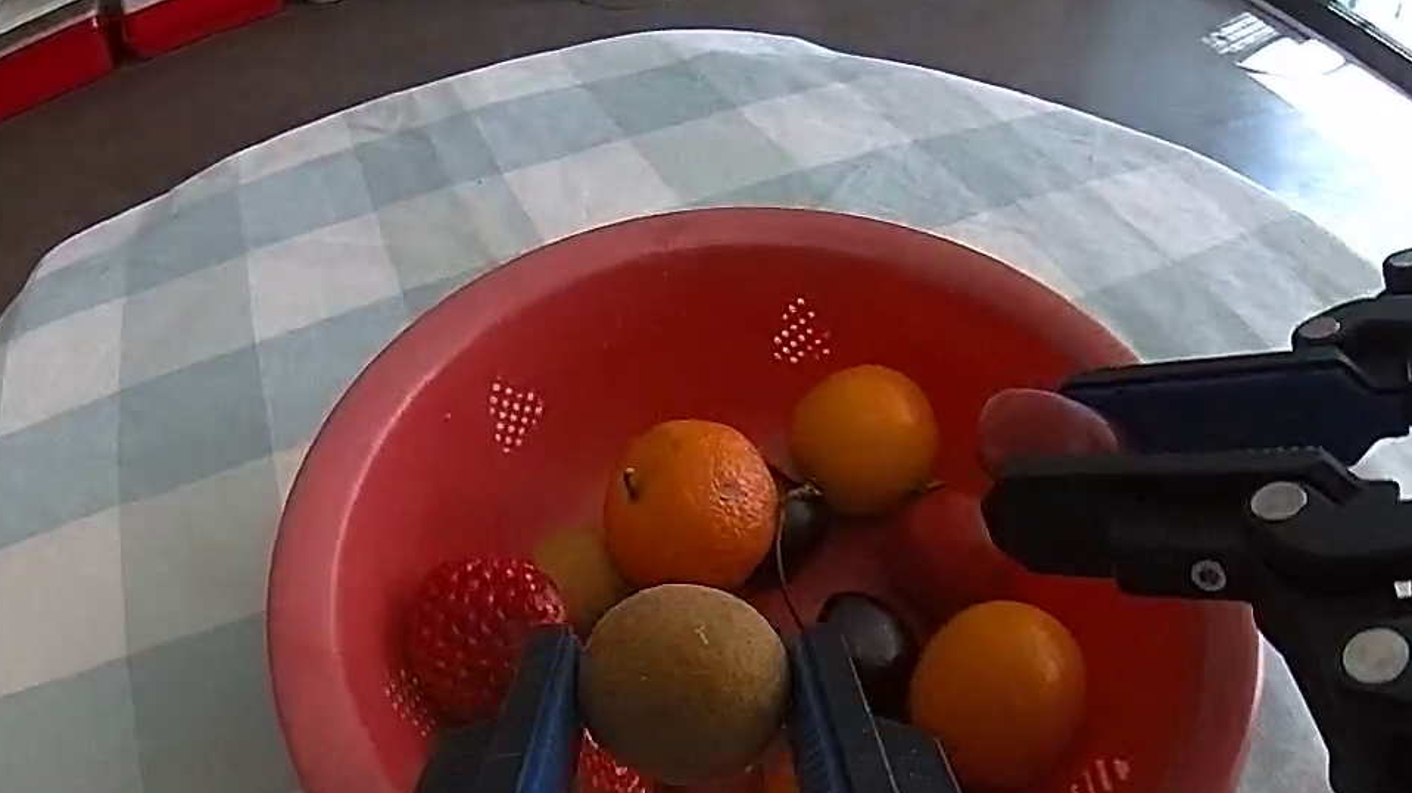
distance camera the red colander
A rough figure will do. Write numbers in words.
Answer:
eight inches
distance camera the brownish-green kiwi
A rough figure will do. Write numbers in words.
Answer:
four inches
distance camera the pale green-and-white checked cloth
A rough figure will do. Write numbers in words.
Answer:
ten inches
